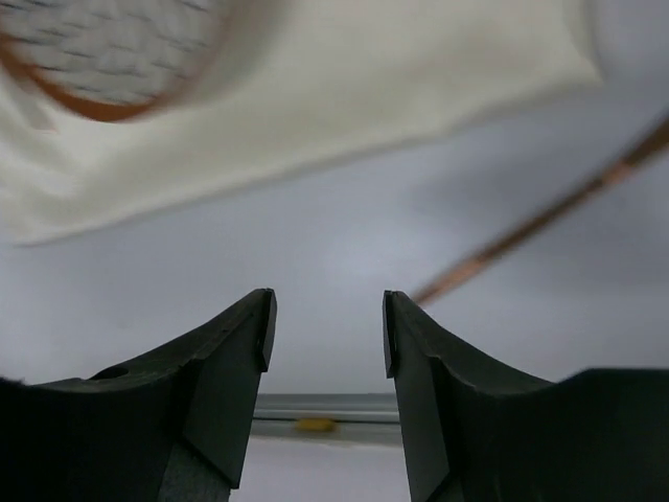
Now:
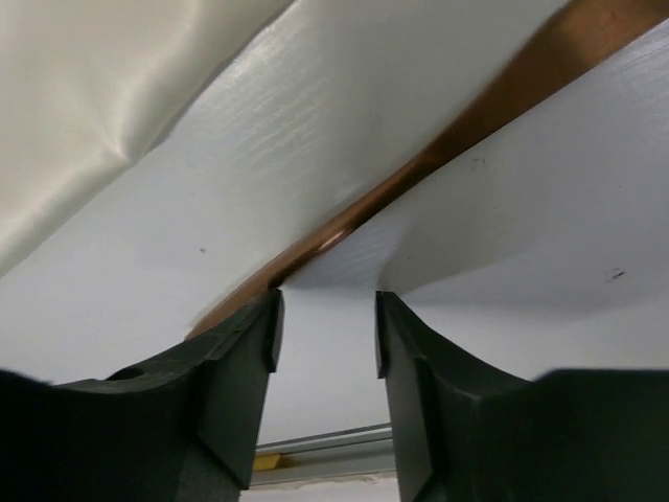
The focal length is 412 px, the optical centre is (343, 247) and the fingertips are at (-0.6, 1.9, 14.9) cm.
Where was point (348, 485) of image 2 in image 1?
[395, 451]
